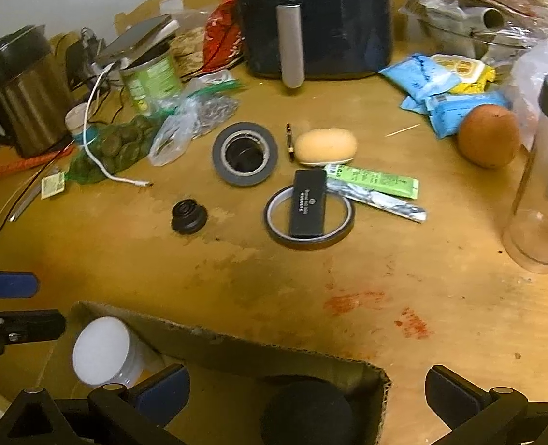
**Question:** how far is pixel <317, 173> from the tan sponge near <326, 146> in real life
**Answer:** Somewhere around 1.8 inches.

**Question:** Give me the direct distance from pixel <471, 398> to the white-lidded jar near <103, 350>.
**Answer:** Best guess: 9.1 inches.

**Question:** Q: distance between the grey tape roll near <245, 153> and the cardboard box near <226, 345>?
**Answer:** Roughly 9.6 inches in a straight line.

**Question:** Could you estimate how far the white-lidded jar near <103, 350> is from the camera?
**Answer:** About 8.9 inches from the camera.

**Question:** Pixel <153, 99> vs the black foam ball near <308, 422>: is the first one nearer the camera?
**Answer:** No

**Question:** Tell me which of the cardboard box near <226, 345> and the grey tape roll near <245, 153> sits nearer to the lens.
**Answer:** The cardboard box is nearer.

